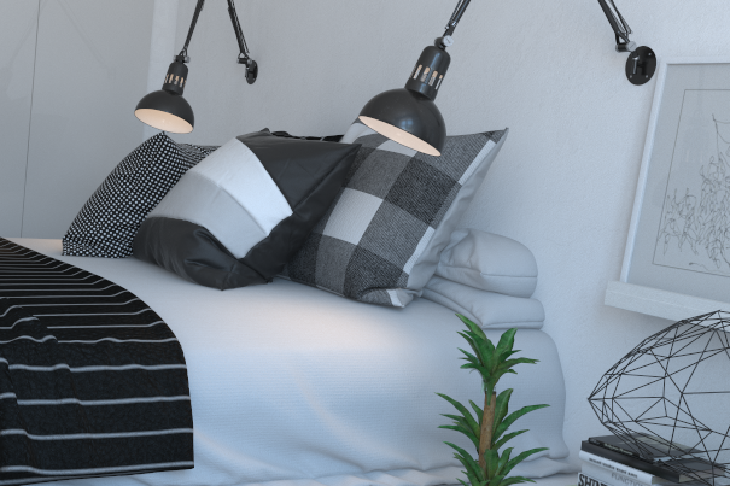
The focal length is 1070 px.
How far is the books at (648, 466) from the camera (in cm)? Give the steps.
Edges: (582, 443), (729, 482)
Actual size ≈ 32.2 cm
Size in the image = √((729 - 582)² + (482 - 443)²) = 152 px
Depth = focal length · actual size / size in the image = 1070 · 32.2 / 152 = 226.7 cm
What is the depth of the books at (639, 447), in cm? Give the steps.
Edges: (588, 439), (703, 457)
Actual size ≈ 24.2 cm
Size in the image = √((703 - 588)² + (457 - 439)²) = 116 px
Depth = focal length · actual size / size in the image = 1070 · 24.2 / 116 = 223.2 cm
